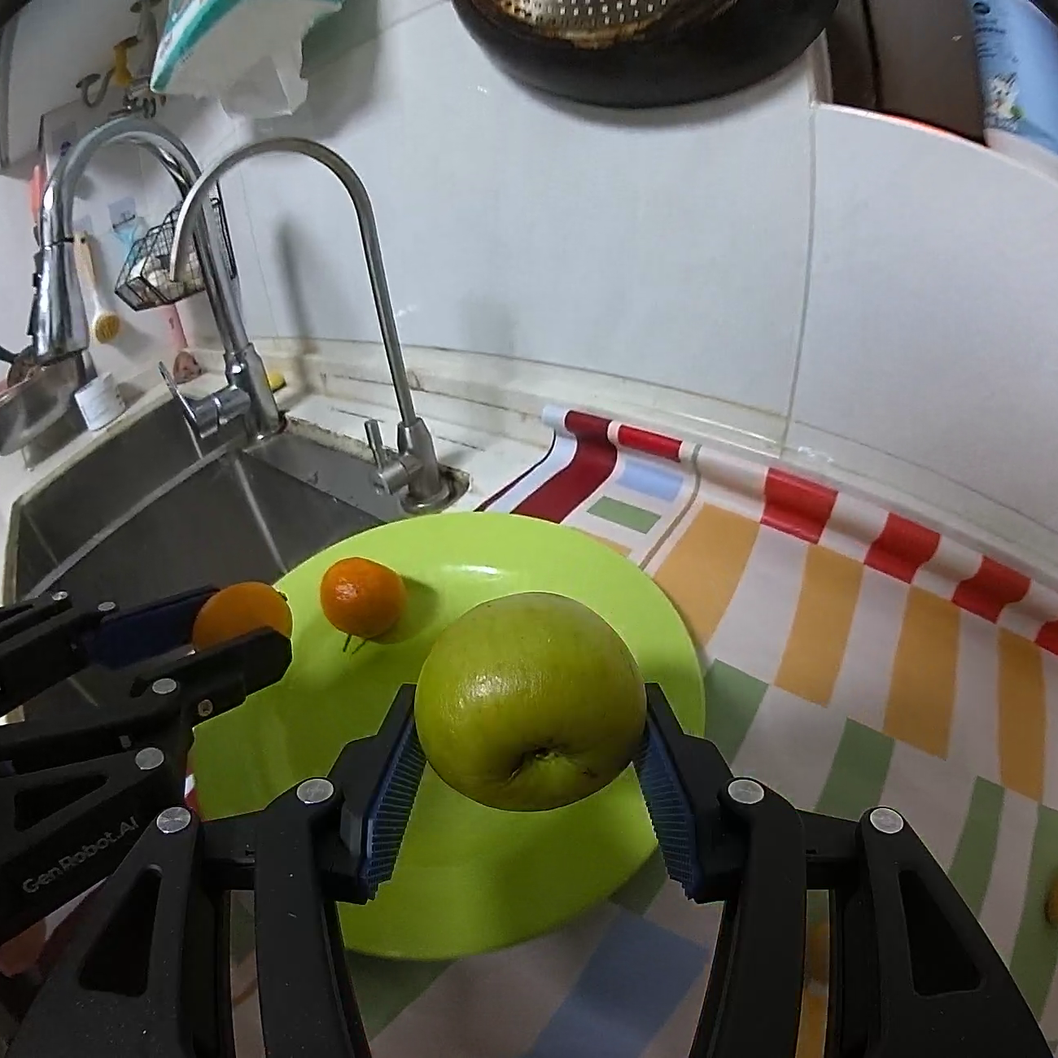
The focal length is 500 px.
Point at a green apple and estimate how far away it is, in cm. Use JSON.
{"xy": [531, 701], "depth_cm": 8.3}
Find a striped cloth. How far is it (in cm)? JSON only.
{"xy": [889, 652], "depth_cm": 20.0}
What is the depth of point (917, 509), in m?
0.216
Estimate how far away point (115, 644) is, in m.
0.120
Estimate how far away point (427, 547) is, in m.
0.265
